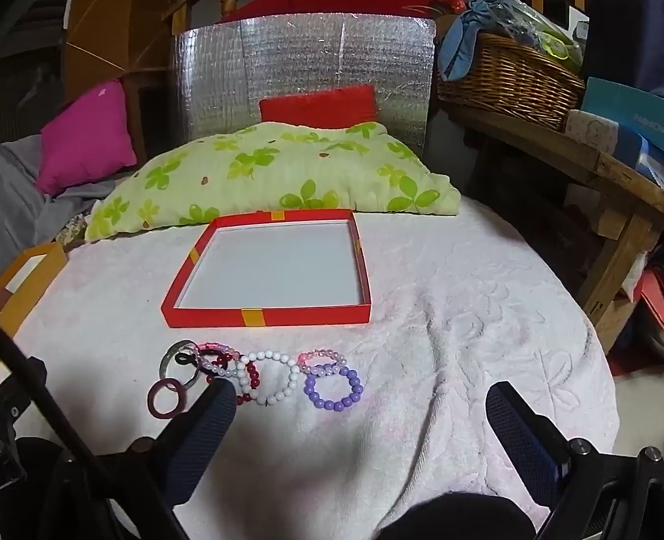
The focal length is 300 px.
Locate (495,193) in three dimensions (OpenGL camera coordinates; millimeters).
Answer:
(658, 327, -1074)

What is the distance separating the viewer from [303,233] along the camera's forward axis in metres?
0.533

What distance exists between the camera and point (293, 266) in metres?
0.453

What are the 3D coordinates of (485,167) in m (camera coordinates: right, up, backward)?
(0.608, 0.428, -1.053)

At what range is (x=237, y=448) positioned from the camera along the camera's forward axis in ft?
0.763

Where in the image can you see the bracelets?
(261, 380)

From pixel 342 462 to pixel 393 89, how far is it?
3.691ft

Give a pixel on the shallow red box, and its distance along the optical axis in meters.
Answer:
(268, 316), 0.343 meters

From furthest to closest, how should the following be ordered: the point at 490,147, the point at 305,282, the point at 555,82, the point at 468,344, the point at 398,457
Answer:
the point at 490,147
the point at 555,82
the point at 305,282
the point at 468,344
the point at 398,457

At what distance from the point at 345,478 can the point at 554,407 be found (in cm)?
24.7

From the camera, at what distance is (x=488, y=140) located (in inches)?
38.95

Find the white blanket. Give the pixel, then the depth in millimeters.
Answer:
(452, 340), 331 millimeters

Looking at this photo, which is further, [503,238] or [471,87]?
[471,87]

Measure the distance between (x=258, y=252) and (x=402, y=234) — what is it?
261 mm

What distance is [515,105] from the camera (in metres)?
0.571

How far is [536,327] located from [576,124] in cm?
54.7

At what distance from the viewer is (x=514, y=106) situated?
0.574 m

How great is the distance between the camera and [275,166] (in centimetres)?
58.9

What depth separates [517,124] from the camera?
20.14 inches

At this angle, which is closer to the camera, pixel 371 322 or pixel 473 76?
pixel 371 322
